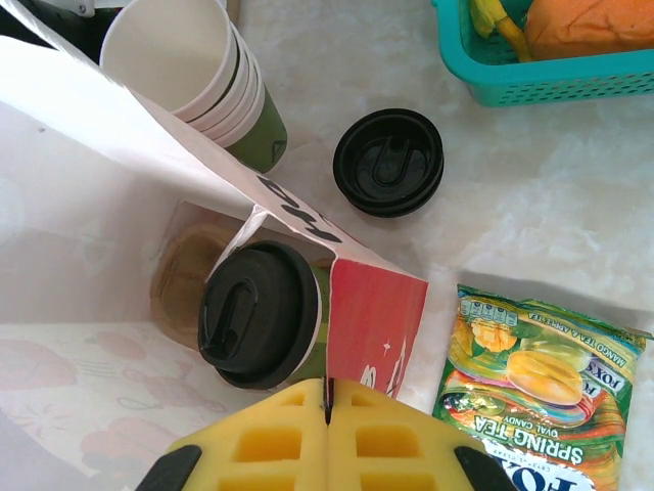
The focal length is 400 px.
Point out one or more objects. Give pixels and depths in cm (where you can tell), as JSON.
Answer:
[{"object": "teal basket", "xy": [532, 82], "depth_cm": 24.4}, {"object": "coffee cup", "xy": [261, 311]}, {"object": "paper bag", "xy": [373, 317]}, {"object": "loose black lid", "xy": [387, 161], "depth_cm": 34.4}]

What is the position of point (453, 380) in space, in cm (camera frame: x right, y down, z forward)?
(9.5, 9.8, 30.3)

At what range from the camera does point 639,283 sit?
1.001 feet

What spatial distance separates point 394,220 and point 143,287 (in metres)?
0.213

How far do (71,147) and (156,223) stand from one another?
9.4 centimetres

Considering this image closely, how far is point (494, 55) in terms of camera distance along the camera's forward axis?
0.348 meters

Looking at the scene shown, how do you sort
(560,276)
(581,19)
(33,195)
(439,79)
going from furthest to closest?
(439,79)
(560,276)
(581,19)
(33,195)

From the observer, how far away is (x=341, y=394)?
0.082m

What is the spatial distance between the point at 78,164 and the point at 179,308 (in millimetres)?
135

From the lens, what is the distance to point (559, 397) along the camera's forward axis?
279 millimetres

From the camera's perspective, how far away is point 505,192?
1.103 ft

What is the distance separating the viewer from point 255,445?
0.071m

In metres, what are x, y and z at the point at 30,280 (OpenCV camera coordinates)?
(-0.165, 0.017, 0.220)

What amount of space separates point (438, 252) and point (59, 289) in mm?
276

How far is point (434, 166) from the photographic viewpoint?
1.042 ft

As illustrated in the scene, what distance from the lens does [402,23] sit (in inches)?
14.92

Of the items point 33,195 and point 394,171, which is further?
point 394,171

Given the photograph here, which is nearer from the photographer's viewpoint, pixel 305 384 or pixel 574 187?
pixel 305 384
